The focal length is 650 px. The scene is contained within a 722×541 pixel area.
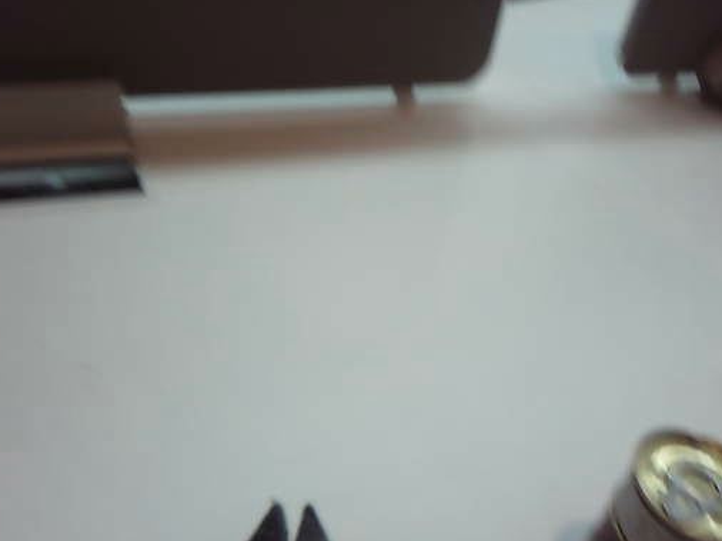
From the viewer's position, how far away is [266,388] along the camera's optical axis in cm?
42.3

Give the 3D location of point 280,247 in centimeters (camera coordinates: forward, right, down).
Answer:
(53.6, -6.7, -1.9)

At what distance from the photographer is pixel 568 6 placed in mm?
1140

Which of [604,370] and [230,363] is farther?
[604,370]

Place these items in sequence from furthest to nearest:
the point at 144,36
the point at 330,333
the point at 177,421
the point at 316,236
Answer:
the point at 144,36 > the point at 316,236 > the point at 330,333 > the point at 177,421

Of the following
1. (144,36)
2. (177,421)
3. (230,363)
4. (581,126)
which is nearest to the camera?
(177,421)

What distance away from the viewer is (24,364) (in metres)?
0.414

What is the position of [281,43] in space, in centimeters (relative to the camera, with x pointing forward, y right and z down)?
(65.8, -8.0, -23.0)

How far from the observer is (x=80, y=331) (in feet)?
1.444

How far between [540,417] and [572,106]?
0.514 meters

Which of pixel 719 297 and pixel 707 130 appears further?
pixel 707 130

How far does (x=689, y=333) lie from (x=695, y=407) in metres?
0.081

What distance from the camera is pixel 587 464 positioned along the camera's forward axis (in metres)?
0.408

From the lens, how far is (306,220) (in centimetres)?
56.8

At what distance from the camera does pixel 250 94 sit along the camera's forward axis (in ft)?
2.416

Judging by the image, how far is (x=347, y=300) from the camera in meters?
0.497

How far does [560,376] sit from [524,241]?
15.7 cm

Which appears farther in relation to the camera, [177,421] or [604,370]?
[604,370]

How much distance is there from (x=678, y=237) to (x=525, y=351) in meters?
0.247

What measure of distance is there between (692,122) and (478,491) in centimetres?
65.0

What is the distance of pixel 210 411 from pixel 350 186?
287mm

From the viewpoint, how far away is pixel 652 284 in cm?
56.0

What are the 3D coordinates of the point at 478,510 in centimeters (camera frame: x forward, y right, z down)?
(37.5, 6.8, 13.8)
